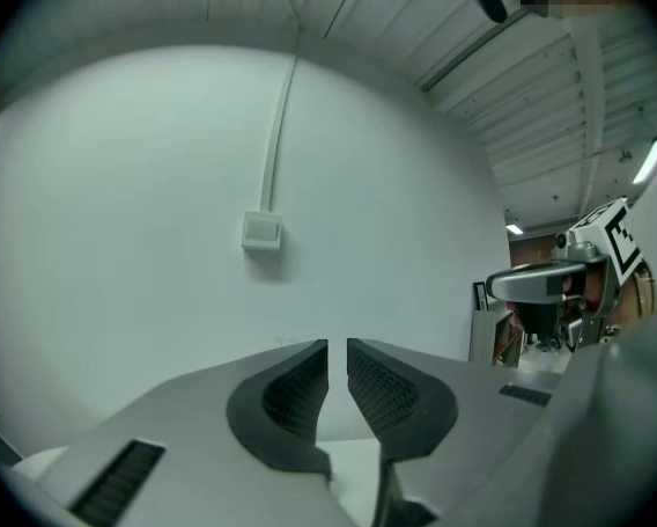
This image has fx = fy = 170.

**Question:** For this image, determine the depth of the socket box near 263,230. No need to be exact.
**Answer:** Approximately 15 inches.

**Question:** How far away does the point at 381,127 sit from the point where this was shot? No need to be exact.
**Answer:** Approximately 24 inches.

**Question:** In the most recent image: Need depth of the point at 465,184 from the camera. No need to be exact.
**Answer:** Approximately 34 inches.

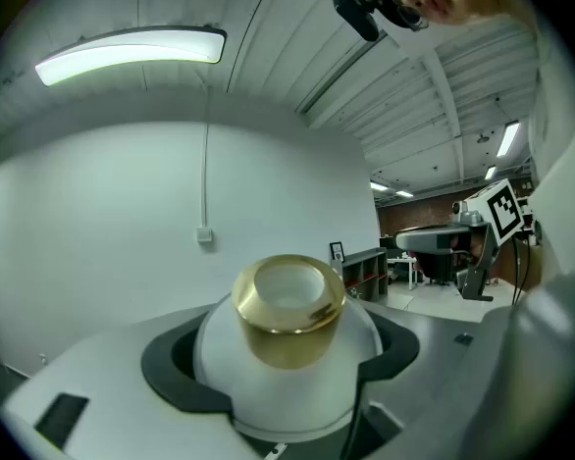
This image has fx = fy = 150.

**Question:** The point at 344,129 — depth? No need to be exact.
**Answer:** Approximately 66 inches.

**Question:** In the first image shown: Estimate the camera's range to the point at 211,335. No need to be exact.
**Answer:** Approximately 14 inches.

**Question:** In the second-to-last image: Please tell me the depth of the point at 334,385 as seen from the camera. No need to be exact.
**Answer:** Approximately 18 inches.

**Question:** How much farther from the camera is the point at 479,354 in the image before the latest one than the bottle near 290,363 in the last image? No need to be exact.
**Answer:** 24 inches.

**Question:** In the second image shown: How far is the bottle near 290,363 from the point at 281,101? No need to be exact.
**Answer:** Approximately 69 inches.

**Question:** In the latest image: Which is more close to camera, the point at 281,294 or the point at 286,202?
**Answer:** The point at 281,294.

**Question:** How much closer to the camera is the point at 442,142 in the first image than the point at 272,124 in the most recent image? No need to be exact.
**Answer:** 14 inches.

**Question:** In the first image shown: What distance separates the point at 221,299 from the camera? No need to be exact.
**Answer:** Approximately 14 inches.

